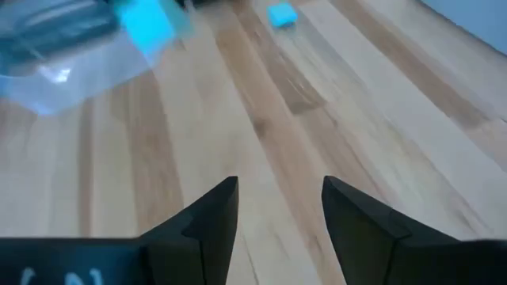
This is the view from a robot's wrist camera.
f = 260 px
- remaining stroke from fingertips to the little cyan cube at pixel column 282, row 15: 26.9cm.
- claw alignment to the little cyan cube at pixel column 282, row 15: Right 2.1cm, up 9.4cm.
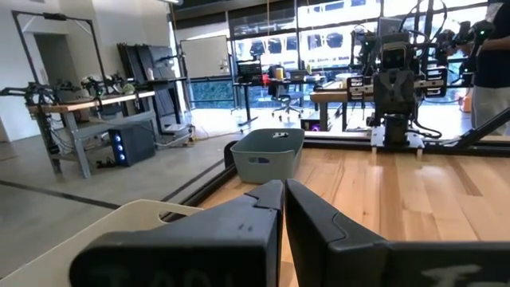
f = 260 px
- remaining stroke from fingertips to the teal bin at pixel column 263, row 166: 39.5cm.
